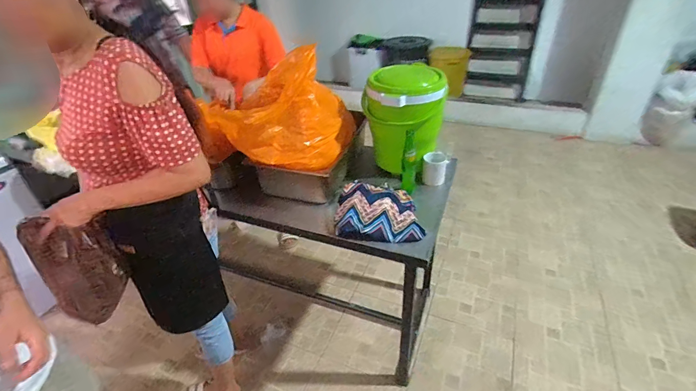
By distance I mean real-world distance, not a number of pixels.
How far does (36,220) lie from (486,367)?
1616mm

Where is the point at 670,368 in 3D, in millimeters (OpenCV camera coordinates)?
(1385, 744, 1512)

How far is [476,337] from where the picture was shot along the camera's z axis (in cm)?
160.3

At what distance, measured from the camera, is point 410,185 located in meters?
1.239

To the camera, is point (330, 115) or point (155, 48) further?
point (155, 48)

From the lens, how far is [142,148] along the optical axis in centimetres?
78.3

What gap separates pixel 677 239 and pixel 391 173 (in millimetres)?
1842

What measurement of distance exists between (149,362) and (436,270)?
4.750ft

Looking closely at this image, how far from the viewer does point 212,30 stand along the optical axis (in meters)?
1.517

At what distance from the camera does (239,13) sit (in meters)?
1.513

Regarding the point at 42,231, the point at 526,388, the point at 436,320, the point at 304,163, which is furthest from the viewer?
the point at 436,320

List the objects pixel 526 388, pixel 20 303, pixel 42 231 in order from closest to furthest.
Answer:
1. pixel 20 303
2. pixel 42 231
3. pixel 526 388

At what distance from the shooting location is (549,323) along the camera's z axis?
1648mm

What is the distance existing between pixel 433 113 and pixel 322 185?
0.432 m

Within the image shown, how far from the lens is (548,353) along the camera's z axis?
5.142 ft

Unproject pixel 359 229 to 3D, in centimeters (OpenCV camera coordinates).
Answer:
(3.4, 10.2, 104.3)

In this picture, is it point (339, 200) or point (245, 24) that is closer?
point (339, 200)

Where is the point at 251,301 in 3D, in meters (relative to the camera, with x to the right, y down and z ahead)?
(-0.461, 0.507, 1.683)

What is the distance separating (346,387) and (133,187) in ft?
3.790

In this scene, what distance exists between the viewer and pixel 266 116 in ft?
3.470

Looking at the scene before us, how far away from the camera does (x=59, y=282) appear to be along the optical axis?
2.824 feet

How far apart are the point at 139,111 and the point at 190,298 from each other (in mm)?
584
